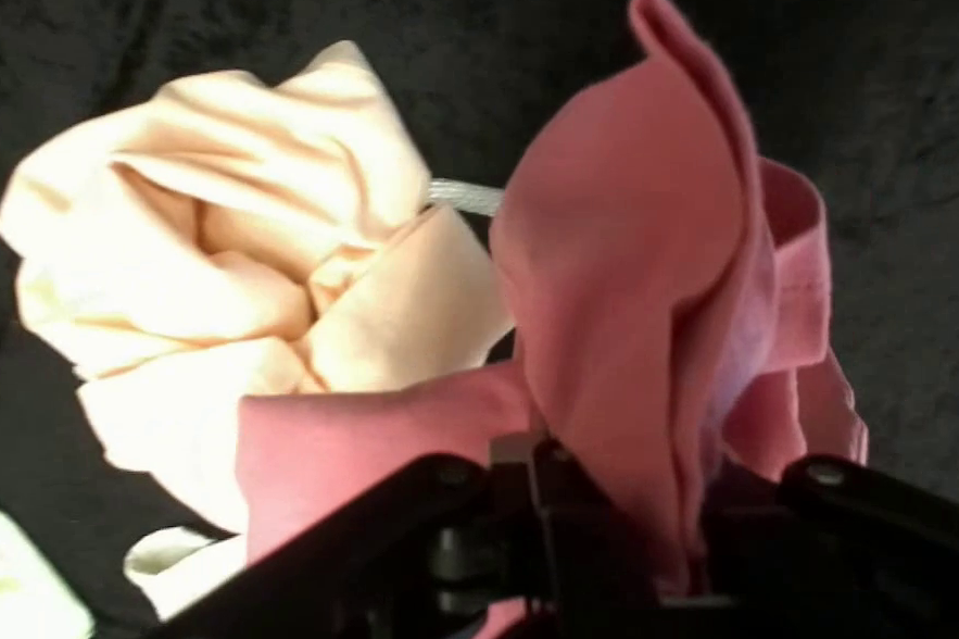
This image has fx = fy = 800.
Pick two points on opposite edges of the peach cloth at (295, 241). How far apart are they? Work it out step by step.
True span ≈ 19.0 cm
Opposite edges: (81, 376), (423, 162)
Span in the image = √((423 − 81)² + (376 − 162)²) = 403 px
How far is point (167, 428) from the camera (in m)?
0.375
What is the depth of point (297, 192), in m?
0.342
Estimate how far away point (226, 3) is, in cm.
34.8
